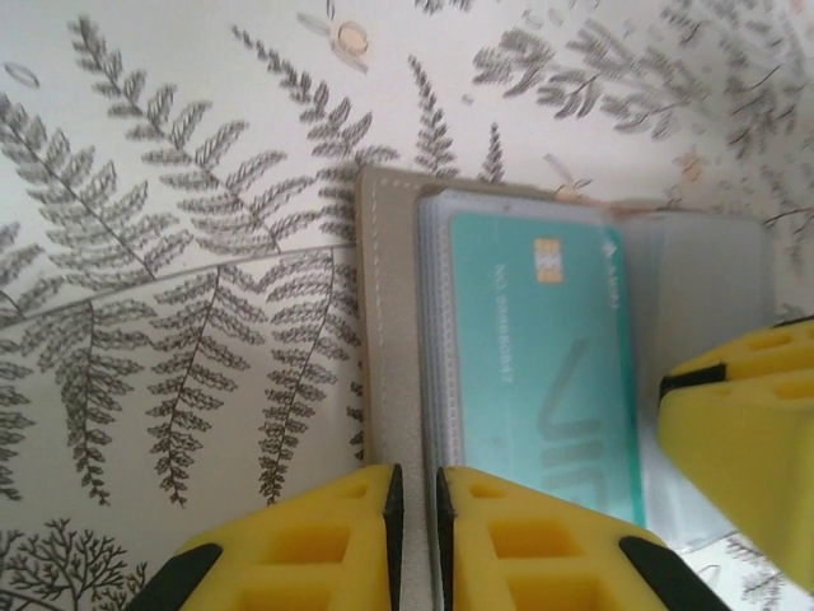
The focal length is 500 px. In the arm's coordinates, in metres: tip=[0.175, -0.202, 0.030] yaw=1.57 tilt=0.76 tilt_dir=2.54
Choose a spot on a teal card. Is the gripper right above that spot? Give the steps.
Teal card: pixel (541, 293)
Going straight down, the gripper lands at: (392, 477)
Offset right in the image ~ 0.036 m
Offset up in the image ~ 0.041 m
Image right, in the arm's axes = (cos(yaw), sin(yaw)) = (cos(1.57), sin(1.57)) = (0.001, 1.000)
Image up, in the arm's axes = (-sin(yaw), cos(yaw)) = (-1.000, 0.001)
Move = offset right * image right + offset up * image up = 0.036 * (0.001, 1.000) + 0.041 * (-1.000, 0.001) = (-0.041, 0.036) m
New position = tip + move = (0.175, -0.202) + (-0.041, 0.036) = (0.134, -0.166) m
Length of the move = sqrt((-0.041)**2 + 0.036**2) = 0.055 m
Lined up (within 0.02 m)? 0.055 >= 0.02, so no
